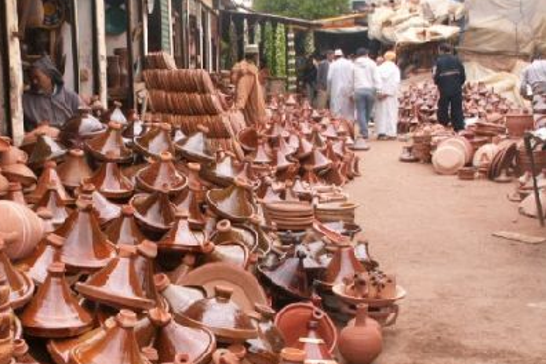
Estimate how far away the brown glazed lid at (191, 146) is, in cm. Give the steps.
Edges: (174, 145), (211, 145)
Physical size ≈ 27.2 cm
Size in the image = 211 - 174 = 37 px
Focal length ≈ 810 px
Distance from the camera = focal length × physical size / size in the image = 810 × 27.2 / 37 = 595.5 cm
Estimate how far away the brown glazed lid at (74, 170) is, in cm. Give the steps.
Edges: (68, 151), (81, 184)
Physical size ≈ 22.0 cm
Size in the image = √((81 - 68)² + (184 - 151)²) = 35 px
Distance from the camera = focal length × physical size / size in the image = 810 × 22.0 / 35 = 509.1 cm
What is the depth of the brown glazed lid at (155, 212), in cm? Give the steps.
Edges: (134, 212), (174, 212)
Physical size ≈ 22.5 cm
Size in the image = 174 - 134 = 40 px
Distance from the camera = focal length × physical size / size in the image = 810 × 22.5 / 40 = 455.6 cm
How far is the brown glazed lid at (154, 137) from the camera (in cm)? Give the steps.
Edges: (135, 141), (172, 141)
Physical size ≈ 26.0 cm
Size in the image = 172 - 135 = 37 px
Distance from the camera = focal length × physical size / size in the image = 810 × 26.0 / 37 = 569.2 cm
